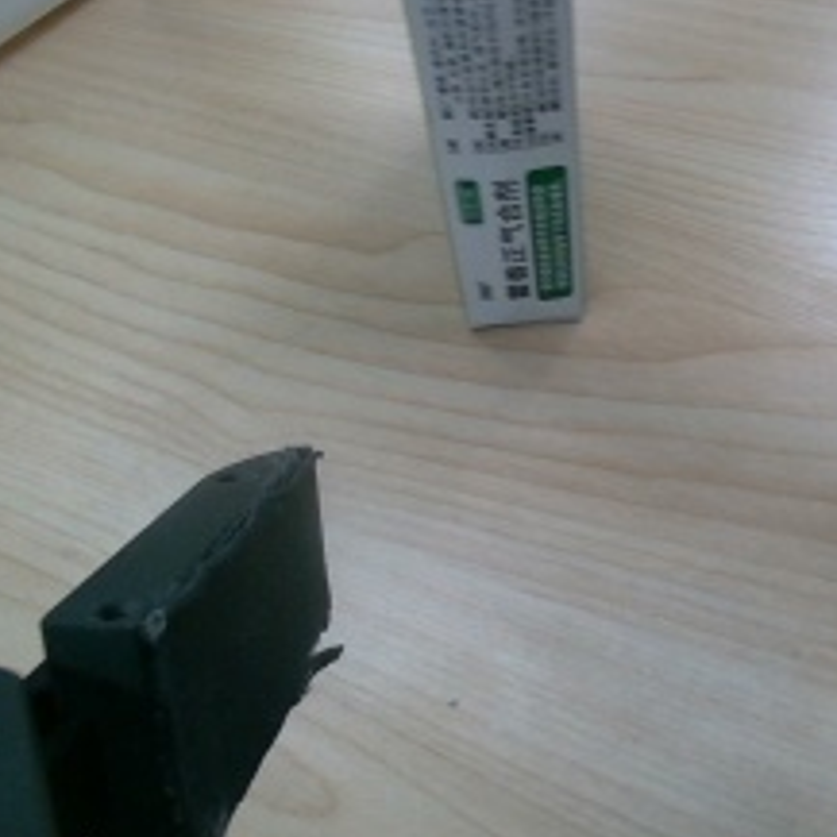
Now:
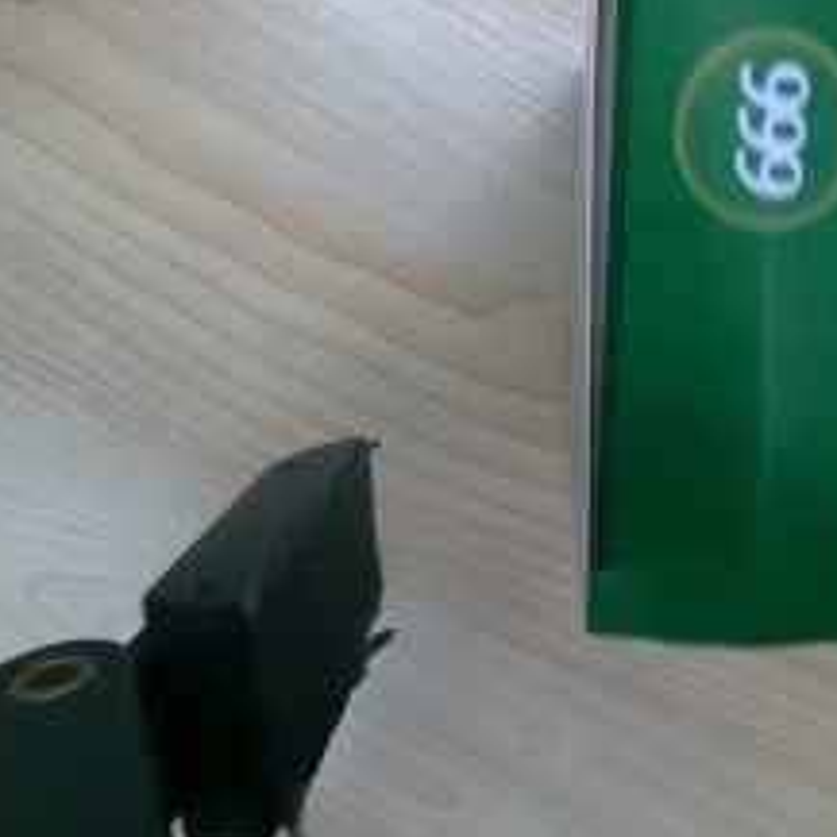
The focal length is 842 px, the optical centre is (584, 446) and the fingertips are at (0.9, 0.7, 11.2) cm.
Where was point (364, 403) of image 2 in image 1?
[257, 328]
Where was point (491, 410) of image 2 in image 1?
[393, 320]
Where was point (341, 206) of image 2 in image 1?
[255, 198]
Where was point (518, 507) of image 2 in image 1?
[425, 400]
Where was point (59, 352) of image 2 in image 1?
out of view
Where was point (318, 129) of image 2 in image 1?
[242, 158]
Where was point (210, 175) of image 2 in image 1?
[142, 192]
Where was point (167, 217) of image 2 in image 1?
[95, 220]
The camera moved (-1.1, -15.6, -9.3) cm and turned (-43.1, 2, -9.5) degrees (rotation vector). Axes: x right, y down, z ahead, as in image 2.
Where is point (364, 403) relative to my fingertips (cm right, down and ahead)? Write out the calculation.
In image 1: (257, 328)
Lens distortion: small
Without the rotation = (257, 328) rotated by (43.1, -2, 9.5) degrees = (117, -728)
Shift in y = -728 - 403 = -1131 px
Pixels from centre = -728 - 446 = -1174 px
Depth = (focal length * move down - pixels from centre * move ahead) / shift = (842 * (-15.6) - (-1174) * (-9.3)) / (-1131) = (-13135.2 - 10918.2) / (-1131) = -24053.4 / (-1131) = 21.3 cm
Right of the camera = (x - centre x) * depth / focal length = (364 - 584) * 21.3 / 842 = -5.6 cm
Down from the camera = (y - centre y) * depth / focal length = (403 - 446) * 21.3 / 842 = -1.1 cm
Offset = (right, down, depth) - fingertips = (-5.6, -1.1, 21.3) - (0.9, 0.7, 11.2) = (-6.5, -1.8, 10.1) cm
Would closing now pinch that exact spot? no
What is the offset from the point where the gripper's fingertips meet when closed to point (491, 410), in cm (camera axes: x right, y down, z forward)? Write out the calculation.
In image 1: (393, 320)
Lens distortion: small
Without the rotation = (393, 320) rotated by (43.1, -2, 9.5) degrees = (346, -691)
Shift in y = -691 - 410 = -1101 px
Pixels from centre = -691 - 446 = -1137 px
Depth = (focal length * move down - pixels from centre * move ahead) / shift = (842 * (-15.6) - (-1137) * (-9.3)) / (-1101) = (-13135.2 - 10574.1) / (-1101) = -23709.3 / (-1101) = 21.5 cm
Right of the camera = (x - centre x) * depth / focal length = (491 - 584) * 21.5 / 842 = -2.4 cm
Down from the camera = (y - centre y) * depth / focal length = (410 - 446) * 21.5 / 842 = -0.9 cm
Offset = (right, down, depth) - fingertips = (-2.4, -0.9, 21.5) - (0.9, 0.7, 11.2) = (-3.3, -1.6, 10.3) cm
Would closing now pinch that exact spot? no
